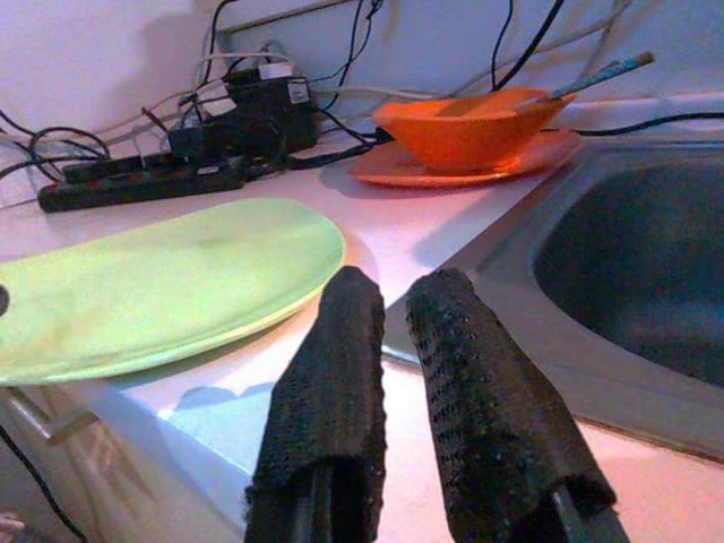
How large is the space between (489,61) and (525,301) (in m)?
0.437

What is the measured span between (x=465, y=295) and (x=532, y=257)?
19.4cm

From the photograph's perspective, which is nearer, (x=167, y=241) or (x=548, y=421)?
(x=548, y=421)

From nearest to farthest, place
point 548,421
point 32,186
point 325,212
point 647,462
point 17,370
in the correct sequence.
point 548,421 < point 647,462 < point 17,370 < point 325,212 < point 32,186

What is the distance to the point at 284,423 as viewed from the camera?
2.47 inches

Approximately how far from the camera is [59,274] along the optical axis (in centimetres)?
31.1

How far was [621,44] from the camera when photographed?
46.9 cm

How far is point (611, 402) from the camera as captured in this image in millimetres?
139

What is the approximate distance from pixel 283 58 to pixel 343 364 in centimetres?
77.6

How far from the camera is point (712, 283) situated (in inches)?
16.41

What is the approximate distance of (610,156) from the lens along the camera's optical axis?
1.386ft

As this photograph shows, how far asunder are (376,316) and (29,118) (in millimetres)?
763

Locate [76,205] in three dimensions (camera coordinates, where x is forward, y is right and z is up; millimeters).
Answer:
(555, -351, 74)

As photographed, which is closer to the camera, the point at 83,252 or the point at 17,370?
the point at 17,370

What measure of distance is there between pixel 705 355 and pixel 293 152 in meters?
0.567

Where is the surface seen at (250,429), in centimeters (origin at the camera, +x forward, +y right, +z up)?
(16.0, -3.9, -5.8)

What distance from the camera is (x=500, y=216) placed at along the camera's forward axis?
31.9 cm

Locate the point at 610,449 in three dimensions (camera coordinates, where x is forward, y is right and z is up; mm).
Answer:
(125, 69, -51)

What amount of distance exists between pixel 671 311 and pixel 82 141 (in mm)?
793

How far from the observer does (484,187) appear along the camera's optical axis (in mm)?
390

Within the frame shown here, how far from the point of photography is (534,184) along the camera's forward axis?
37.9 cm

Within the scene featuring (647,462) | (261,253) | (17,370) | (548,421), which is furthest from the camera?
(261,253)

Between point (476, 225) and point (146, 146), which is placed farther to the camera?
point (146, 146)
